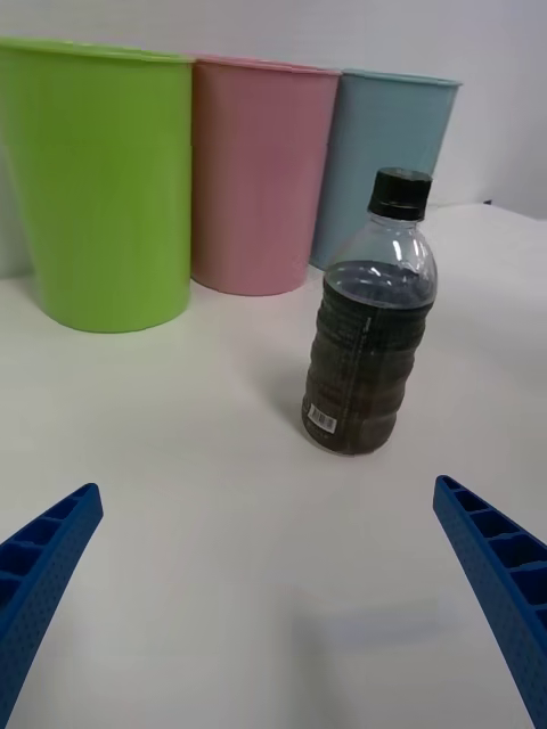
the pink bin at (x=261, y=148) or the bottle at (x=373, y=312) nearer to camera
the bottle

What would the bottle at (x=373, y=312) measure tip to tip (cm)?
18 centimeters

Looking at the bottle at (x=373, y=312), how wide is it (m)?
0.06 meters

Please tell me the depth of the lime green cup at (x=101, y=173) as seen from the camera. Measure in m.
0.34 meters

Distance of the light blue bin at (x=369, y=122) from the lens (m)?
0.47 meters

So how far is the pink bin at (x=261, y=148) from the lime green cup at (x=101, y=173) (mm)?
154 millimeters

